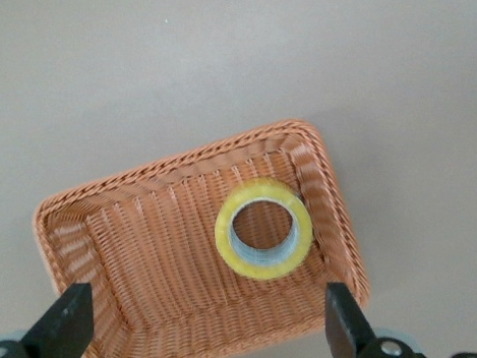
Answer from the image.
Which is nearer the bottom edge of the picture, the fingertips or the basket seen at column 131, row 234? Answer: The fingertips.
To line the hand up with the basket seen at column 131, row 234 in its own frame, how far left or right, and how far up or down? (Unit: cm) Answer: left by 12.2, down by 8.4
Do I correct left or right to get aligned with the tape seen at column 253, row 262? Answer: right
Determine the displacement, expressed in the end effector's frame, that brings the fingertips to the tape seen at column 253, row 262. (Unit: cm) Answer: right by 3.1, down by 10.1, forward by 28.1
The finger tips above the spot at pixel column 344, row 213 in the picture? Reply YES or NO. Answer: NO.
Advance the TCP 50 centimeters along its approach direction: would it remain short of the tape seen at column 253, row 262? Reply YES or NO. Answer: NO.
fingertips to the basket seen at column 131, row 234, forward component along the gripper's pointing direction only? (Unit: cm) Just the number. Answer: 33.0
